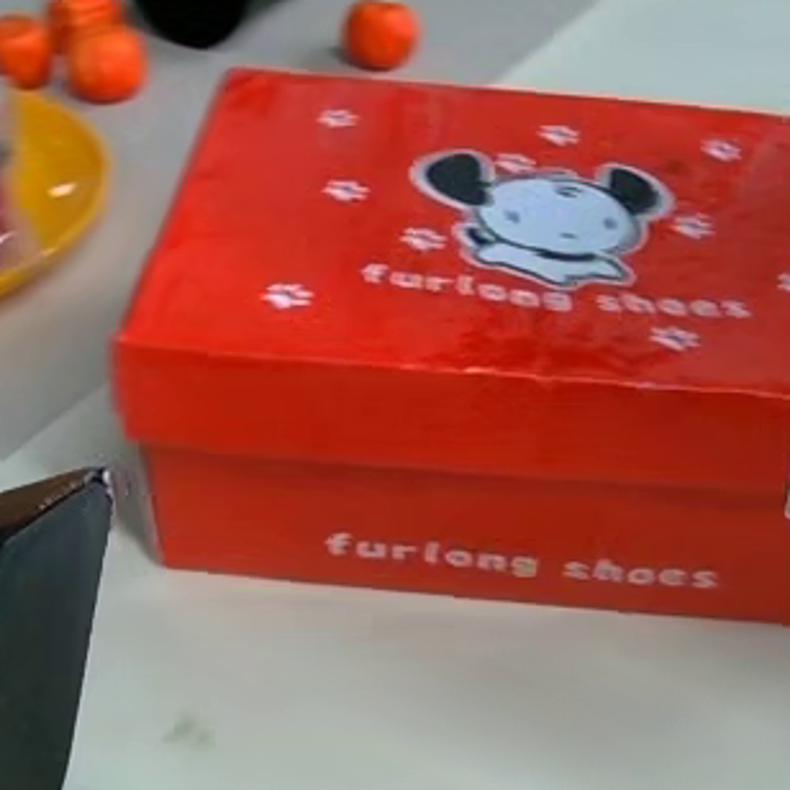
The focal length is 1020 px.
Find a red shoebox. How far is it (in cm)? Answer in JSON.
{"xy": [506, 344], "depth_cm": 24.1}
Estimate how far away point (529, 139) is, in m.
0.318
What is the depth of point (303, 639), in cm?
27.7
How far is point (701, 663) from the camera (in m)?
0.276
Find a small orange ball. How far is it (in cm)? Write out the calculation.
Position in the image: (380, 29)
Edge pixels: (343, 29), (417, 40)
Size in pixels = √((417 - 343)² + (40 - 29)²) = 75 px
Real size ≈ 4.1 cm
Distance = focal length × real size / size in pixels = 1020 × 4.1 / 75 = 55.8 cm
